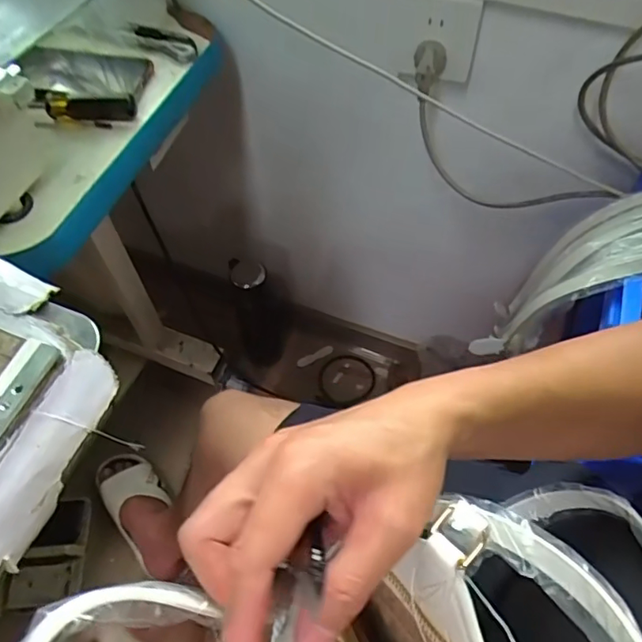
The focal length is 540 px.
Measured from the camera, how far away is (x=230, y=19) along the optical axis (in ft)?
2.098

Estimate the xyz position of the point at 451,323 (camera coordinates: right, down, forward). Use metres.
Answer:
(0.245, 0.005, 1.026)

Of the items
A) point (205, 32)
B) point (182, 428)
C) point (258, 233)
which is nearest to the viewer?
point (205, 32)

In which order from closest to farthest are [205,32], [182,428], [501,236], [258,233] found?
1. [205,32]
2. [501,236]
3. [258,233]
4. [182,428]

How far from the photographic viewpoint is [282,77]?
68.2cm

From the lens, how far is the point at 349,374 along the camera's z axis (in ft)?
3.915

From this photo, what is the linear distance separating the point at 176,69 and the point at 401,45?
255mm

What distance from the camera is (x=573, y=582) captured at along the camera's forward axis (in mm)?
240

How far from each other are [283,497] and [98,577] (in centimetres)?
94.0

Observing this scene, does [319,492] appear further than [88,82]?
No

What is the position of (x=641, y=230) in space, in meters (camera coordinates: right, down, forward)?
(0.329, -0.093, 0.558)

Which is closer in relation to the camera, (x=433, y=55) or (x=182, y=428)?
(x=433, y=55)

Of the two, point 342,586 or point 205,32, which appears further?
point 205,32

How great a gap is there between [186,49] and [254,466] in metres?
0.546

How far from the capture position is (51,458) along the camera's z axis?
0.283 metres

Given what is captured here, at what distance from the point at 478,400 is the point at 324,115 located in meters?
0.520

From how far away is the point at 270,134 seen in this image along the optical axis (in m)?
0.795

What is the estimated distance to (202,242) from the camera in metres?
1.070

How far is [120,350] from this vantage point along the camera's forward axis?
3.713 feet

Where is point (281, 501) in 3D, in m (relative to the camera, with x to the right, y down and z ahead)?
(-0.016, 0.075, 0.226)

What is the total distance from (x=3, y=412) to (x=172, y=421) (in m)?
0.887

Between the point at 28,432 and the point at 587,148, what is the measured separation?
2.071 ft

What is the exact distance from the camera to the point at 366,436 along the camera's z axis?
0.252m
